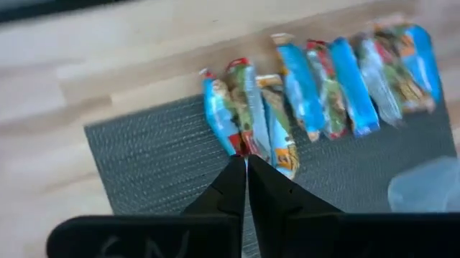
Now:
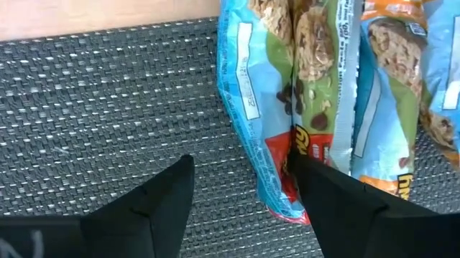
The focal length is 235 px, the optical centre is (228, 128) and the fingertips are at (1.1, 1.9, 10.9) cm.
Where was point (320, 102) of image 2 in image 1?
[244, 120]
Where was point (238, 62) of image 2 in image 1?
[213, 109]
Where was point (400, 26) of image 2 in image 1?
[270, 88]
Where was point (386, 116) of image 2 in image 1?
[276, 122]
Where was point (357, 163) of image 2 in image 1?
[272, 143]
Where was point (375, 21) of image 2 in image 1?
[261, 87]
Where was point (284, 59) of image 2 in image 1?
[231, 106]
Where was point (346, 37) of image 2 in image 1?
[251, 95]
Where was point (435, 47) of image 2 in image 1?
[291, 92]
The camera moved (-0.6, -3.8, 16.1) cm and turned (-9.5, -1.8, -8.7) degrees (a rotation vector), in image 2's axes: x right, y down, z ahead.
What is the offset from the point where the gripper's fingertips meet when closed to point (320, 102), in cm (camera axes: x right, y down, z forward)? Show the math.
In image 1: (244, 120)
Lens distortion: small
Corrected for the turn = (244, 120) rotated by (9.5, 1.8, 8.7) degrees = (256, 84)
Shift in x = 256 - 320 = -64 px
Pixels from centre = 256 - 228 = 28 px
Depth = (focal length * move right - pixels from centre * move ahead) / shift = (235 * (-0.6) - 28 * 16.1) / (-64) = (-141 - 450.8) / (-64) = -591.8 / (-64) = 9.2 cm
Right of the camera = (x - centre x) * depth / focal length = (320 - 228) * 9.2 / 235 = 3.6 cm
Down from the camera = (y - centre y) * depth / focal length = (102 - 128) * 9.2 / 235 = -1.0 cm
Offset = (right, down, depth) - fingertips = (3.6, -1.0, 9.2) - (1.1, 1.9, 10.9) = (2.5, -2.9, -1.7) cm
Would the fingertips close on that exact spot? no
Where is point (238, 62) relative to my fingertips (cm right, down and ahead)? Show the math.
In image 1: (213, 109)
Lens distortion: small, but the shift is too small to rely on once the turn is undone
Depth ≈ 9.9 cm
Right of the camera = (x - centre x) * depth / focal length = (238 - 228) * 9.9 / 235 = 0.4 cm
Down from the camera = (y - centre y) * depth / focal length = (62 - 128) * 9.9 / 235 = -2.8 cm
Offset = (right, down, depth) - fingertips = (0.4, -2.8, 9.9) - (1.1, 1.9, 10.9) = (-0.7, -4.7, -1.0) cm
Would the fingertips close on that exact spot? no
